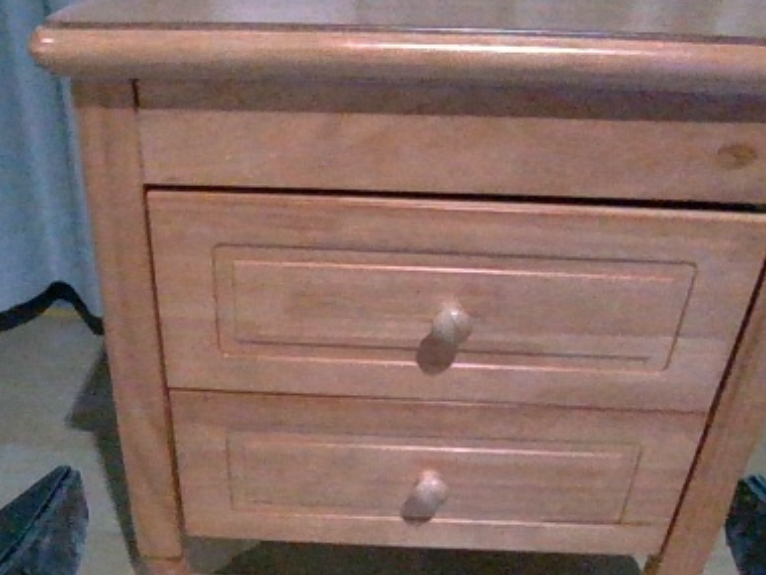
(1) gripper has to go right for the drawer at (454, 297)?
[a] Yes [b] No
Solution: [a] Yes
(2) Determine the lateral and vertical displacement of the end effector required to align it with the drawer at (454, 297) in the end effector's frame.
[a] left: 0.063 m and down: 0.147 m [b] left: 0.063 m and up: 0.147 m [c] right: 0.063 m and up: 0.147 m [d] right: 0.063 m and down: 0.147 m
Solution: [d] right: 0.063 m and down: 0.147 m
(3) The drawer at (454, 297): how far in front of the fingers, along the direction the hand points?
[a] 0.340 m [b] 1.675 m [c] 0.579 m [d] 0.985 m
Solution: [a] 0.340 m
